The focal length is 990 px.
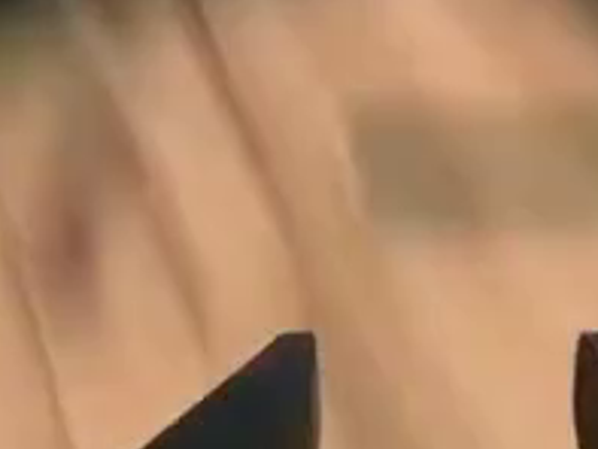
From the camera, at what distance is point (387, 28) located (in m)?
0.621

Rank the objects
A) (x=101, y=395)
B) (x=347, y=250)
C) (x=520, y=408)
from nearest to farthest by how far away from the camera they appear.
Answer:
(x=520, y=408), (x=101, y=395), (x=347, y=250)

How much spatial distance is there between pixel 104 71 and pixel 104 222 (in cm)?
13.0

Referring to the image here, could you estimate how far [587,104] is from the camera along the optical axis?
1.809 ft

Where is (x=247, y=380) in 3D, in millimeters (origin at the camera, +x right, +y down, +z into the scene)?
(-4, 14, 91)

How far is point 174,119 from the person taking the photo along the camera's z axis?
0.592 meters

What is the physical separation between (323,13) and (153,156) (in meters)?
0.154

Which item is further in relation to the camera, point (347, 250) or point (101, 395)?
point (347, 250)

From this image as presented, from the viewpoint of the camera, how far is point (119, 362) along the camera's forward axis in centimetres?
48.4

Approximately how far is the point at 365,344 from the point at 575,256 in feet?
0.377

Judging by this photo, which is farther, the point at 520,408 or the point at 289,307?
the point at 289,307

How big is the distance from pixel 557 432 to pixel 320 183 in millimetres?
192

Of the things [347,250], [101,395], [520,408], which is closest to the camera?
[520,408]

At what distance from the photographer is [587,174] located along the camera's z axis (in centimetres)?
51.7

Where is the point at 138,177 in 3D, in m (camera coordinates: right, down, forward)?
(-0.090, -0.027, 0.566)

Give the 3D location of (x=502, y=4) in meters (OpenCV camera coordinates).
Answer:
(0.132, -0.142, 0.622)

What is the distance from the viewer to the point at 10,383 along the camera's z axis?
48.5cm

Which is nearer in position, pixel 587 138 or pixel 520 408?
pixel 520 408

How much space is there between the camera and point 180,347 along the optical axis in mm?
484

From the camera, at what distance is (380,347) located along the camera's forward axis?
46.6cm

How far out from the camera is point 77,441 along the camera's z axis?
1.502 ft

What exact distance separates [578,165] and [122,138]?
0.865 ft

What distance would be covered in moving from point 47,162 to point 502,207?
0.869 feet
